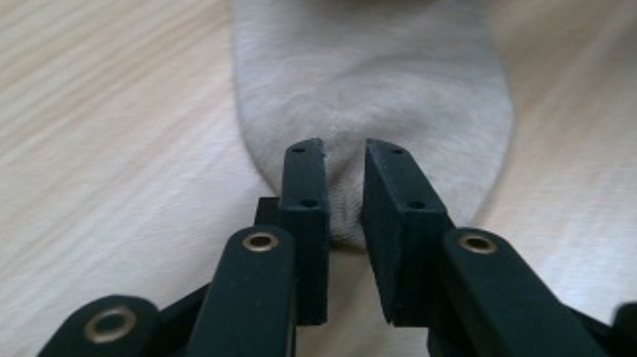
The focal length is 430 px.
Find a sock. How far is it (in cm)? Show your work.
Pixel: (367, 64)
Endpoints: (237, 83), (501, 72)
Apparent size = √((501 - 237)² + (83 - 72)²) = 264 px
Real size ≈ 7.8 cm
Distance from the camera = focal length · real size / apparent size = 430 · 7.8 / 264 = 12.7 cm
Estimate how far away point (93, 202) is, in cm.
11.5
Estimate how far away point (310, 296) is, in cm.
7.5
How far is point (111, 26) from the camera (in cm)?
14.4
